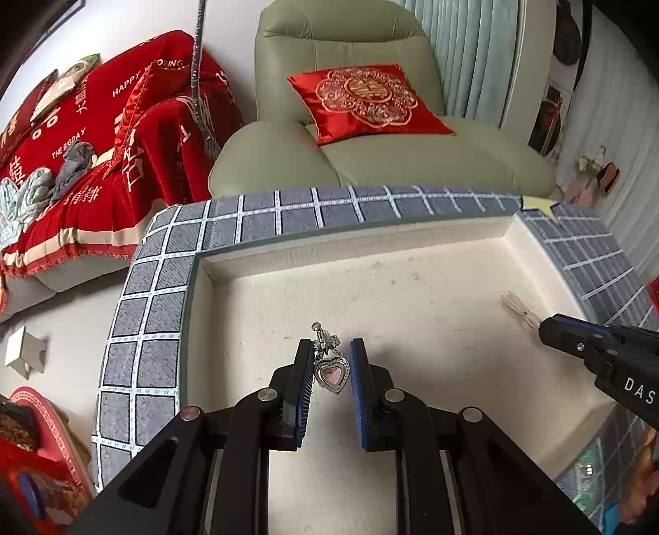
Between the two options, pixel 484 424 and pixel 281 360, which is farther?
pixel 281 360

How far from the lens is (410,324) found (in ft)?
0.538

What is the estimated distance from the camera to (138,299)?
17.2 centimetres

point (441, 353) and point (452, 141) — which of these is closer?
point (441, 353)

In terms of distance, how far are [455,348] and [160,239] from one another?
0.278 metres

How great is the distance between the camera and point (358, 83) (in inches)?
23.31

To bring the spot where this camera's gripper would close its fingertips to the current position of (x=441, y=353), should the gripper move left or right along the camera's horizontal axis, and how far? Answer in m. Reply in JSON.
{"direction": "right", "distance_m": 0.071}

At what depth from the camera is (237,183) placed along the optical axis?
1.322ft

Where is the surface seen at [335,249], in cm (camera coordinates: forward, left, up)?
(18.7, -0.3, 2.4)

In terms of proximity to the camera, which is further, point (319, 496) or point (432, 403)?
point (432, 403)

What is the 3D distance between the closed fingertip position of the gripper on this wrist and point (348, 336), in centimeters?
3.1

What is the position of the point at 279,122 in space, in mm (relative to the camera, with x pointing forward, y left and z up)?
(607, 150, 453)

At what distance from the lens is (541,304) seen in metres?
0.172

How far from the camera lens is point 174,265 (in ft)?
0.646

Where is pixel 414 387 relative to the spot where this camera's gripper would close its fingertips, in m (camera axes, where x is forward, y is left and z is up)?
(0.007, -0.049, -0.029)

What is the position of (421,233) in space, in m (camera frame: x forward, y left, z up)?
(0.194, -0.071, 0.039)

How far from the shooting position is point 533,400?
12.3 cm

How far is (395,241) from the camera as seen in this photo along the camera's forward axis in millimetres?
194

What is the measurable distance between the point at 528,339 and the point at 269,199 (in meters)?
0.274

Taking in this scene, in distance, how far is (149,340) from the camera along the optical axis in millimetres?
151

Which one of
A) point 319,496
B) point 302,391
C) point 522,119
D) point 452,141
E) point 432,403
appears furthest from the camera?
point 522,119

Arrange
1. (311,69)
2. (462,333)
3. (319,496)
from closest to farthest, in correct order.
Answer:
(319,496)
(462,333)
(311,69)

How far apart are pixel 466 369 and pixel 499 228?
0.149 m

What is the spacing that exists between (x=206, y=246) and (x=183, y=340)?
11.7 centimetres

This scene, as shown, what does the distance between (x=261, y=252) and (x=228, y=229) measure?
0.078 m

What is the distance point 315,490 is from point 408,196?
0.273 metres

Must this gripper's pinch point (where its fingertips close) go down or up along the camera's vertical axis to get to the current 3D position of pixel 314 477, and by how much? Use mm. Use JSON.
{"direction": "down", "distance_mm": 71}
